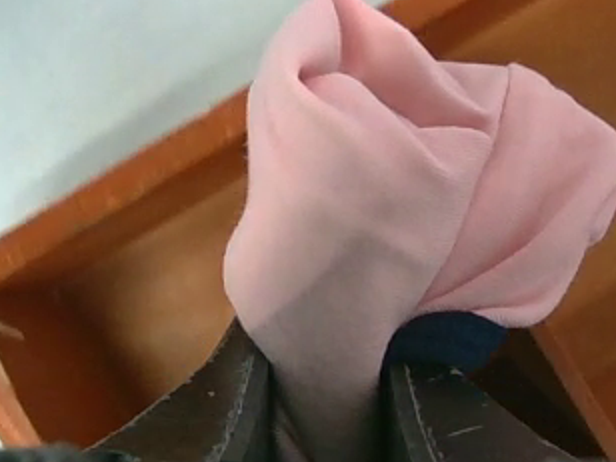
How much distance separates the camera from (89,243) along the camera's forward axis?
16.3cm

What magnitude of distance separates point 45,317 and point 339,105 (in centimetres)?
9.2

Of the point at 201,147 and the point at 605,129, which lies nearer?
the point at 605,129

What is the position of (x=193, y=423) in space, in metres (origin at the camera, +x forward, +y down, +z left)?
(0.088, 0.021, 0.013)

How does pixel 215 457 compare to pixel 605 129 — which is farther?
pixel 605 129

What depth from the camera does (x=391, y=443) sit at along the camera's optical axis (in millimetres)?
82

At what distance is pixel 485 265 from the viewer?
122 mm

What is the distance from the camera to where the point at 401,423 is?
0.289ft

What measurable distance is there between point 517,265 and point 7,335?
0.097 metres

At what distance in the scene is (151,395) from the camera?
0.619ft

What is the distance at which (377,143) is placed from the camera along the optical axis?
0.112m

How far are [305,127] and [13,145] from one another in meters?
0.106

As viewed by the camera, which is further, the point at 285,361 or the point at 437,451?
the point at 285,361

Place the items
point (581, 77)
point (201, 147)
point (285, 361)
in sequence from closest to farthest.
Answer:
point (285, 361), point (201, 147), point (581, 77)

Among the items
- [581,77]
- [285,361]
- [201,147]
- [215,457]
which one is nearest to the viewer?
[215,457]

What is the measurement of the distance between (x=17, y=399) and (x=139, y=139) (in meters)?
0.073

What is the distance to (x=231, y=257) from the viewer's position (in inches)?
4.82

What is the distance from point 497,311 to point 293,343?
3.4 centimetres

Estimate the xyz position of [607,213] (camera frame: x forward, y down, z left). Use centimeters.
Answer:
(12.4, -0.3, -4.8)

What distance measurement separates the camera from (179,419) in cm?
9.0

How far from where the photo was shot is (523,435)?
0.274ft

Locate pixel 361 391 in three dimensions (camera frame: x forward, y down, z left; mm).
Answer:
(116, 23, -8)

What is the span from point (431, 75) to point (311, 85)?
2.0 cm
